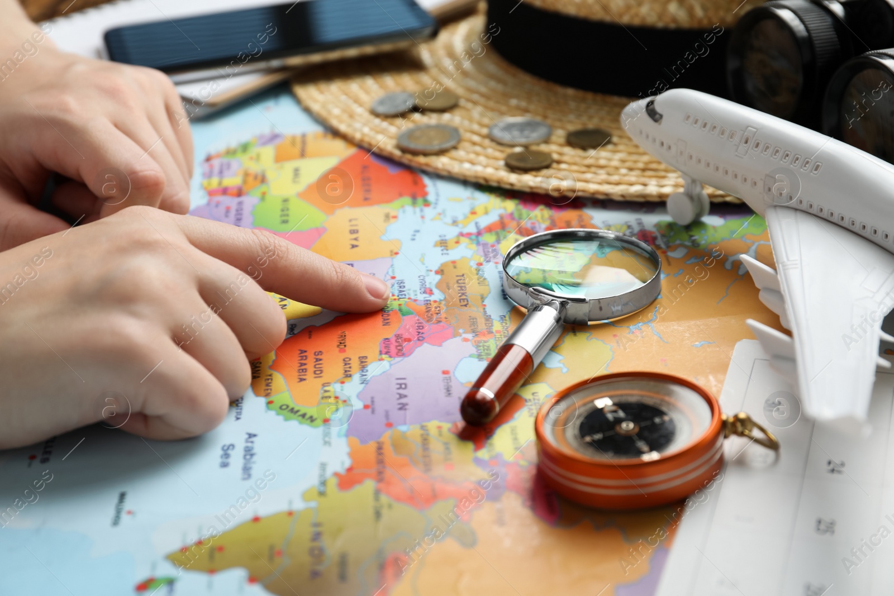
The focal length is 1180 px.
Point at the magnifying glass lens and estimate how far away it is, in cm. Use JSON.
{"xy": [583, 266], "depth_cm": 38.3}
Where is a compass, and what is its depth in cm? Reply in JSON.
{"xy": [636, 439], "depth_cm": 30.9}
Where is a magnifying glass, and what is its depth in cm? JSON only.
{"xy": [561, 300], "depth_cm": 36.4}
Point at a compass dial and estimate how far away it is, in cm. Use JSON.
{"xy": [628, 418], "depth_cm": 31.6}
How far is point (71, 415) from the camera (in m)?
0.33
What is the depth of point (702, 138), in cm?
39.0
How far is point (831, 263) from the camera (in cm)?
33.2
